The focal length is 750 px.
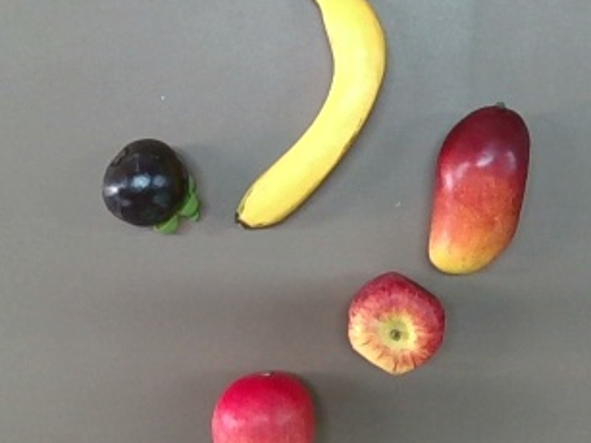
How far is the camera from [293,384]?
0.560 metres

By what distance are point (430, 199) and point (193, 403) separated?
24.7 cm

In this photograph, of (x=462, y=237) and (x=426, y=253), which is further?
(x=426, y=253)

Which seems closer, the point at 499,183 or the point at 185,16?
the point at 499,183

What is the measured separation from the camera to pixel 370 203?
56.3cm

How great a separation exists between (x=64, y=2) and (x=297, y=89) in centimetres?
18.3

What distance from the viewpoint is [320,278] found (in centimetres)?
57.4

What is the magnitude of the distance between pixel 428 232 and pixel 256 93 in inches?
6.49

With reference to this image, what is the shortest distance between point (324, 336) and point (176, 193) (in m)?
0.159

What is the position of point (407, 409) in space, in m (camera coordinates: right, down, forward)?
(0.089, 0.148, 0.582)

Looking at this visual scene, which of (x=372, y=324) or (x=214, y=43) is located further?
(x=214, y=43)

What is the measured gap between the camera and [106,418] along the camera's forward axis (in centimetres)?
60.6

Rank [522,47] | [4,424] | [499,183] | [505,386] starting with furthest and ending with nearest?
[4,424] > [505,386] > [522,47] > [499,183]

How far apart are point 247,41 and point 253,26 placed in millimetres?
12

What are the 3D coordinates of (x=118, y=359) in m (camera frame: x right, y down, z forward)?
(-0.140, 0.110, 0.598)

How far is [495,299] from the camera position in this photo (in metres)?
0.563

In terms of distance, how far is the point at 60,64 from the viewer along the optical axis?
569mm

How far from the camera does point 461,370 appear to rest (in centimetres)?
57.3

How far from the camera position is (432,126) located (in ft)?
1.805

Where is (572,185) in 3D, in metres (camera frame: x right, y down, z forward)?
(0.207, -0.026, 0.546)

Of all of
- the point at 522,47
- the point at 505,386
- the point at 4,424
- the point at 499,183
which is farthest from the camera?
the point at 4,424

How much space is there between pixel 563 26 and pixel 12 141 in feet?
1.375

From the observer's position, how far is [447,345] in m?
0.572
